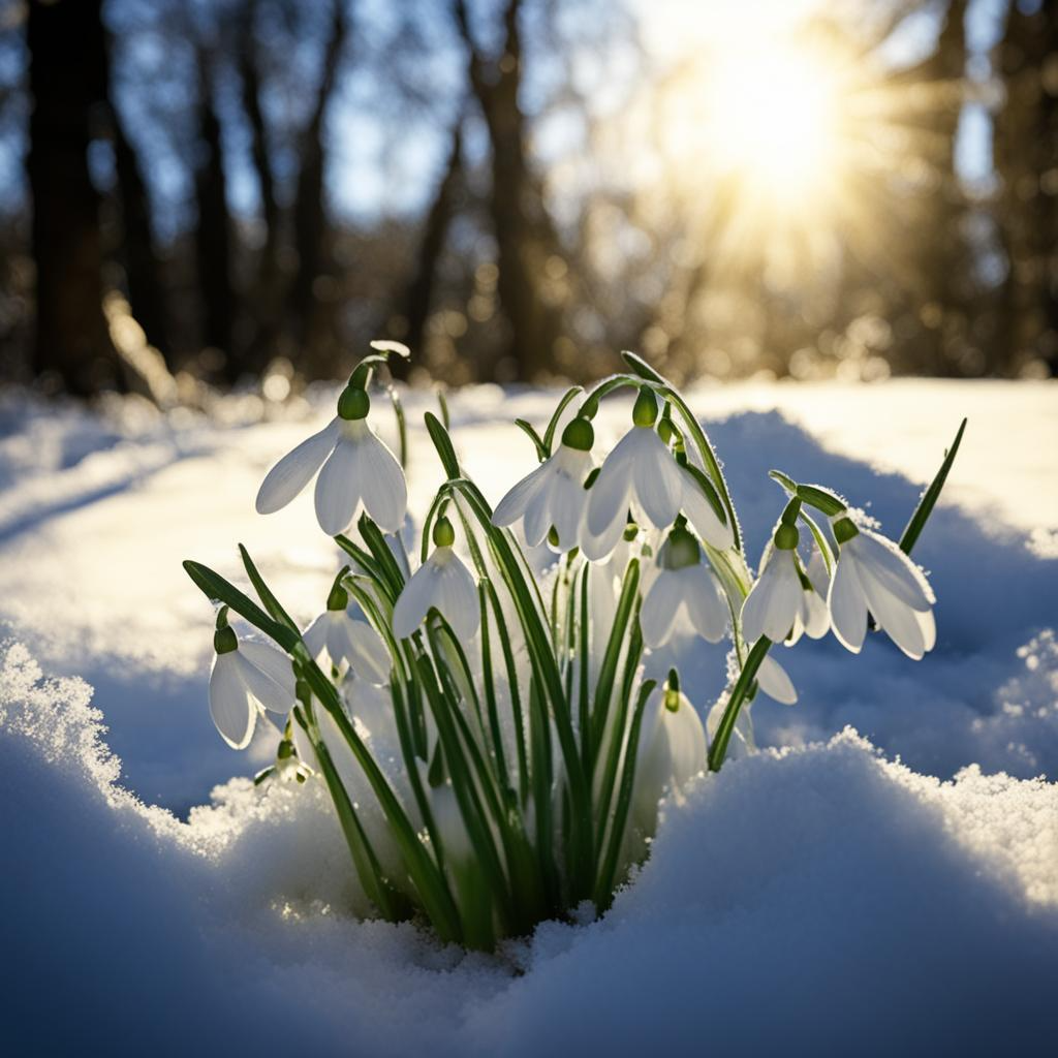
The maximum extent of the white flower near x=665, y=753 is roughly 2.7 cm.
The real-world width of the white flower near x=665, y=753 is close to 1.3 cm.
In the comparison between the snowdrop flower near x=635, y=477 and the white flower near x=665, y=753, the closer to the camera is the snowdrop flower.
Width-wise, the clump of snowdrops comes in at 13.2 cm.
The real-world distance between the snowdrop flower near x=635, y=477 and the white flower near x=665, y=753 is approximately 7.1 cm.
